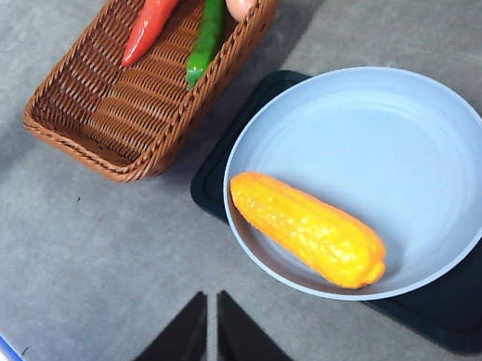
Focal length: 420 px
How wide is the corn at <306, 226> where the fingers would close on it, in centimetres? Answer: 4.5 centimetres
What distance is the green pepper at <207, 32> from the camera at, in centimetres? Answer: 42.8 centimetres
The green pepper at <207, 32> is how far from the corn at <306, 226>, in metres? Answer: 0.244 metres
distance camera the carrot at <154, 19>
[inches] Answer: 18.6 inches
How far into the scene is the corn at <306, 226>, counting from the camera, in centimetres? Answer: 29.4 centimetres
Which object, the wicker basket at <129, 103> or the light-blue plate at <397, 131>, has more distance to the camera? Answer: The wicker basket
